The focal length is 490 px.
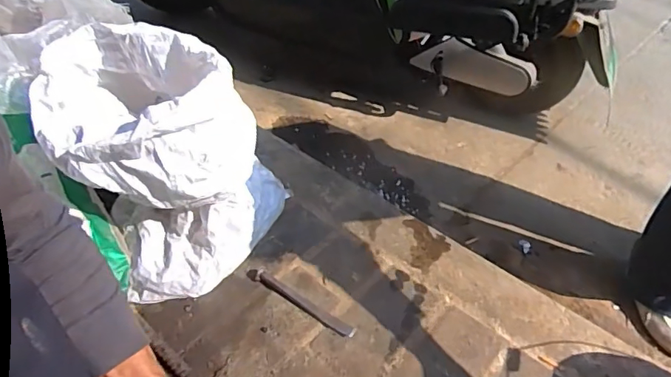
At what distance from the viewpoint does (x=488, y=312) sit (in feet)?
2.911

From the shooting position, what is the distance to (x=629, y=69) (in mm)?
2083

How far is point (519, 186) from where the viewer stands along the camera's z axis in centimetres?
144.8

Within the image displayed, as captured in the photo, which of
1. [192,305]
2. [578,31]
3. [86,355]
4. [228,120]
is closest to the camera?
[86,355]

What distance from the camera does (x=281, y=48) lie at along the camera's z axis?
5.936 feet

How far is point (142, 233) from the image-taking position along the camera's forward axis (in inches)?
32.82

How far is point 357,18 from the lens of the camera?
1.553 meters

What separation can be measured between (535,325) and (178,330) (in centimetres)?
62.0

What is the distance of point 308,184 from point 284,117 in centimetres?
61.0

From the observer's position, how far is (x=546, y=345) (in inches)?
33.33

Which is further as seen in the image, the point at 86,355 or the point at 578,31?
the point at 578,31

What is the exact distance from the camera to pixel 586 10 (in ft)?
4.364

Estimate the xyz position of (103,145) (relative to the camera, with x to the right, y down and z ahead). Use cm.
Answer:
(-30.7, -5.6, 64.6)

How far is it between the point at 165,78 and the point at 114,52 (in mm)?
129

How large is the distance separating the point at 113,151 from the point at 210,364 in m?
0.359

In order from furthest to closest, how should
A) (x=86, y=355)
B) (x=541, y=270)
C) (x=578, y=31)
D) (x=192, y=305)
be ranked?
1. (x=578, y=31)
2. (x=541, y=270)
3. (x=192, y=305)
4. (x=86, y=355)

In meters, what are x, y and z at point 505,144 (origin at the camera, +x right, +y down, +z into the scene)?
(0.555, -0.144, 1.602)

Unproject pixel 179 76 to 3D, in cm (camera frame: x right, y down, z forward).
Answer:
(-23.6, -17.0, 74.3)

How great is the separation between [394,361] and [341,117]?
1.029 metres

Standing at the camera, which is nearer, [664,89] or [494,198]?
[494,198]

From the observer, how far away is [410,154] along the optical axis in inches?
60.77

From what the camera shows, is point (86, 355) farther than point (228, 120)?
No

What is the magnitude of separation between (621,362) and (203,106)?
0.802 m
